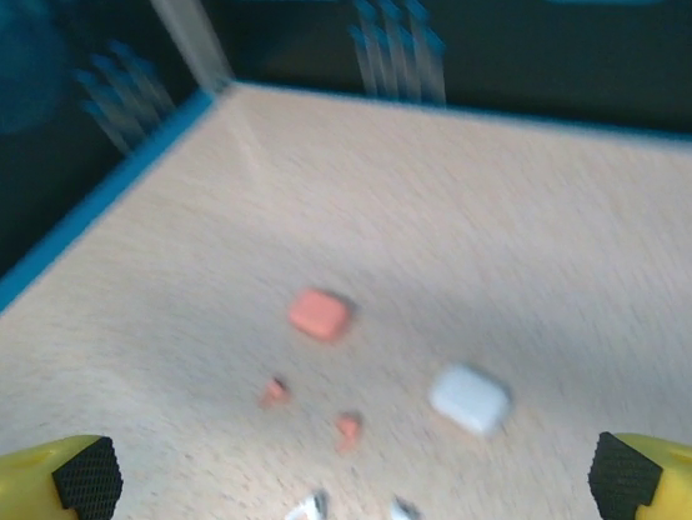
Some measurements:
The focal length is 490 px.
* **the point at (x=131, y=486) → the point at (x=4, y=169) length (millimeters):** 488
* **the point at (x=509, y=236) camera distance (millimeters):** 496
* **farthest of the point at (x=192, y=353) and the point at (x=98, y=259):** point at (x=98, y=259)
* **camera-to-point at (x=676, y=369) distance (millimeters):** 373
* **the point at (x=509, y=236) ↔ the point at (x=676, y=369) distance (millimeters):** 188
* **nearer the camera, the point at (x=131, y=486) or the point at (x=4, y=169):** point at (x=131, y=486)
